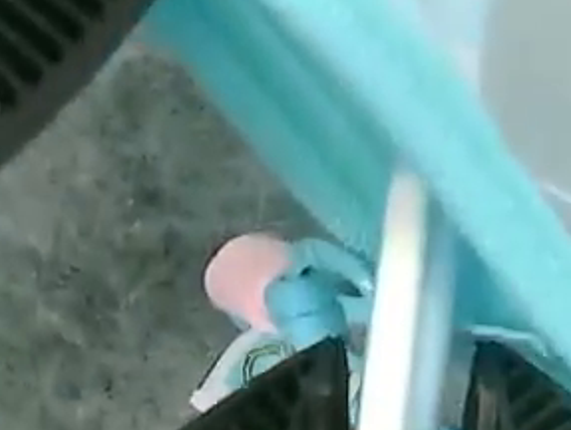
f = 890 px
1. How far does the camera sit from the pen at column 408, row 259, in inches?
4.9 in
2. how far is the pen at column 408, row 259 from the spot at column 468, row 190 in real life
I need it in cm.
1.4 cm
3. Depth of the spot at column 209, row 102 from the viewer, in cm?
20.1 cm
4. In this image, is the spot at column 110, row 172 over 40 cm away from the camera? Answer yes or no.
No
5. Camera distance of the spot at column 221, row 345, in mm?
204 mm
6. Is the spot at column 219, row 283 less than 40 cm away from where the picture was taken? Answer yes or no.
Yes
